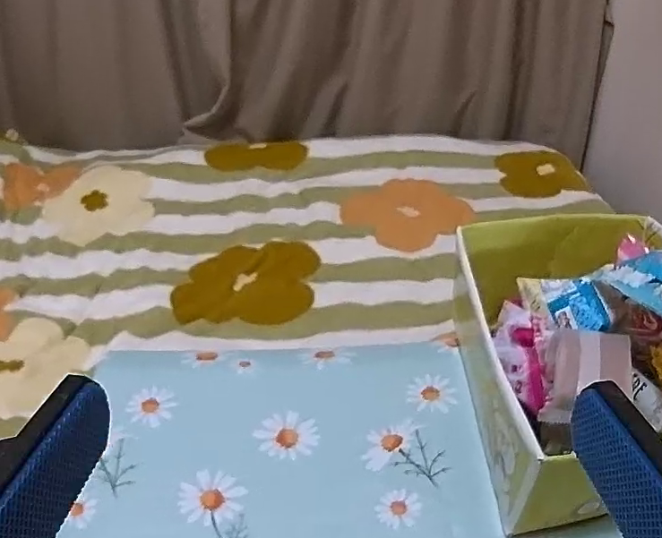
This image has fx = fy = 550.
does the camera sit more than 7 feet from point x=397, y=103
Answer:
No
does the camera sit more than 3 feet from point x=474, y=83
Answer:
Yes
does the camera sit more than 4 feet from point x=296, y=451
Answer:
No
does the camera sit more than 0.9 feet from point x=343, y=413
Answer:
Yes
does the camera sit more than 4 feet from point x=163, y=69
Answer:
Yes
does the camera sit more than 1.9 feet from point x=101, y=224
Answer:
Yes
